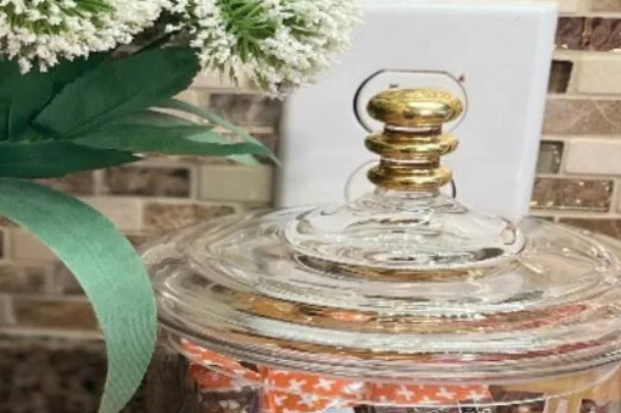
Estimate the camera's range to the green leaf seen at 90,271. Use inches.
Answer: 24.7
